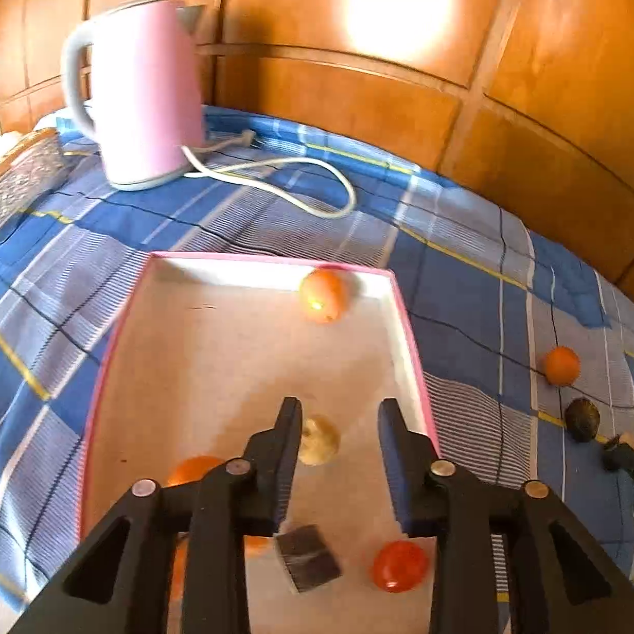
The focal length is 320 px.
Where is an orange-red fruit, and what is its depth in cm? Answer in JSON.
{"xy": [323, 296], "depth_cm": 21.2}
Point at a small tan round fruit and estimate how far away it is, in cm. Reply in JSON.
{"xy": [319, 441], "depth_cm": 15.0}
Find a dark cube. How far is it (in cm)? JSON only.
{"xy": [309, 557], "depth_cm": 11.1}
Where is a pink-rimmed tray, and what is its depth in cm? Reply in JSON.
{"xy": [403, 328], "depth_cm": 21.0}
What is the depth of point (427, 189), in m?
0.405
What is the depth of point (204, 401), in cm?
17.6
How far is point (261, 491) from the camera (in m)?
0.071
